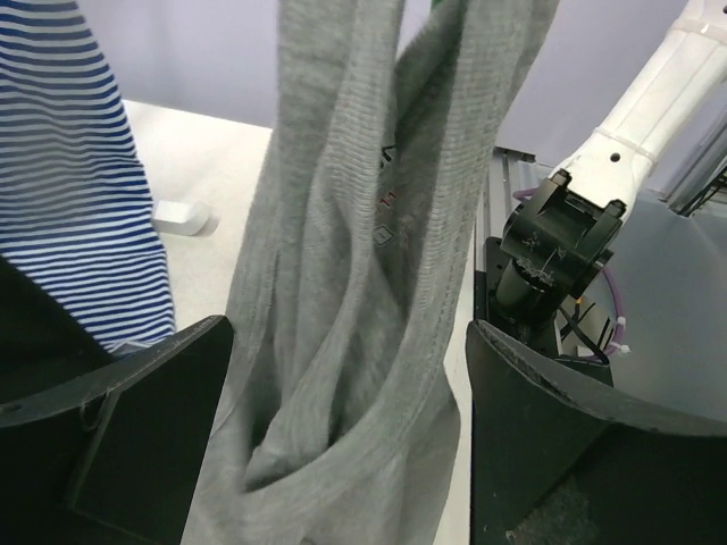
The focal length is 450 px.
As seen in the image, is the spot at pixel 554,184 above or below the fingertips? above
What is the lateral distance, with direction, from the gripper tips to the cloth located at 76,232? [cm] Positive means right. -27.8
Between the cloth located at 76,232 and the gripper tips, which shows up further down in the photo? the gripper tips
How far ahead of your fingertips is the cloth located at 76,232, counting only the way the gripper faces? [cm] 22.4
